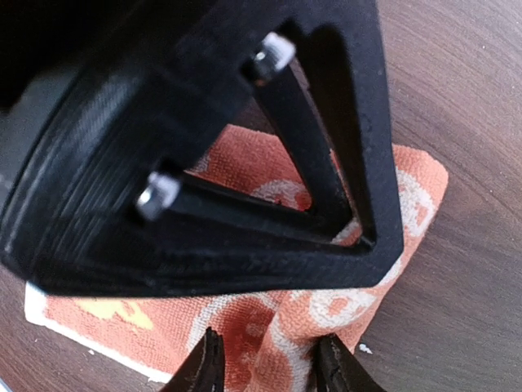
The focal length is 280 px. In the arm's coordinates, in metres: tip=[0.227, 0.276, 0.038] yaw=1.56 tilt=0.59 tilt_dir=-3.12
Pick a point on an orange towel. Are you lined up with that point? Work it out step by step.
Orange towel: at (151, 338)
Where the gripper would land: (269, 342)
Offset right in the picture ~ -0.049 m
Offset up in the picture ~ -0.004 m
Picture right, in the arm's axes = (cos(yaw), sin(yaw)) = (cos(1.56), sin(1.56)) = (0.011, 1.000)
Picture up, in the arm's axes = (-sin(yaw), cos(yaw)) = (-1.000, 0.011)
Move = offset right * picture right + offset up * picture up = -0.049 * (0.011, 1.000) + (-0.004) * (-1.000, 0.011) = (0.003, -0.049) m
Target = tip + move = (0.227, 0.276) + (0.003, -0.049) = (0.230, 0.227) m
Distance to move = sqrt(0.003**2 + (-0.049)**2) = 0.049 m
Lined up (within 0.02 m)? 0.049 >= 0.02, so no
